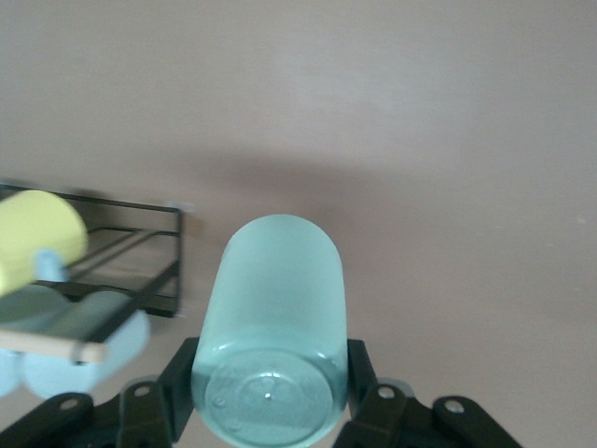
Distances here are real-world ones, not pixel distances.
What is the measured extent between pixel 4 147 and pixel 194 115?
0.22 meters

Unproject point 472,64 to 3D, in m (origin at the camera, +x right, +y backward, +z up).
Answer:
(0.165, -0.343, 0.154)

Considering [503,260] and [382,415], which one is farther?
[503,260]

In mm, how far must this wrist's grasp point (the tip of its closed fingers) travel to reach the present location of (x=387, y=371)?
326

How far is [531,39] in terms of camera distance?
334 millimetres

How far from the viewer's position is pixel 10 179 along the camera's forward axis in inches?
15.92

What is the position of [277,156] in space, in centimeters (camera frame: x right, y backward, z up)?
(-2.4, -37.9, 7.2)

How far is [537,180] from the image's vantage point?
14.54 inches

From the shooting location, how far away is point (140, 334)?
1.088 feet

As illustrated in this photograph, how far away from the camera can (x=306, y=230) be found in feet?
0.62

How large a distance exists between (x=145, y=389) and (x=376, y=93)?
1.075 ft

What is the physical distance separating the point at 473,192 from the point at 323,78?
0.20m

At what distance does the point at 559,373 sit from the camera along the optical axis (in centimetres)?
43.0

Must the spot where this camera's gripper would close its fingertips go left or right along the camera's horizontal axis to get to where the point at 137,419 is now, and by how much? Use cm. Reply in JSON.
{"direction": "left", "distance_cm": 3.5}

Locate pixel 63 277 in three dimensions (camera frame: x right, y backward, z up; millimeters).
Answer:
(-200, -303, -44)

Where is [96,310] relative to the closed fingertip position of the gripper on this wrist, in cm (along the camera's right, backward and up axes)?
(-14.7, -11.2, -0.6)

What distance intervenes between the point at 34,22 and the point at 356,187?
36.3cm

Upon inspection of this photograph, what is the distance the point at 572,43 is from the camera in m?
0.33

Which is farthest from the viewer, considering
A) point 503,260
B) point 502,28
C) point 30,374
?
point 503,260

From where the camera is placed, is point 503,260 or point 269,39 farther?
point 503,260

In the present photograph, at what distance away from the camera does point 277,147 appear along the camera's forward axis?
37.6 centimetres

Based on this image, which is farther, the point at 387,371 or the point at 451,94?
the point at 387,371

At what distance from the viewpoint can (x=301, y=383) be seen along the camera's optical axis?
121 millimetres

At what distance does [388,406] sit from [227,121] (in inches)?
12.88

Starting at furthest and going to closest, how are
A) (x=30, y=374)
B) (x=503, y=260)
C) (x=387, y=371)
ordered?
(x=387, y=371) > (x=503, y=260) > (x=30, y=374)

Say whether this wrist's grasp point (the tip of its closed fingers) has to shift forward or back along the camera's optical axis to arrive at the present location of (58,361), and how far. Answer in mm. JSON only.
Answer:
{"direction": "forward", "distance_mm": 107}

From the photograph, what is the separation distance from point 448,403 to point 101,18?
0.43 m
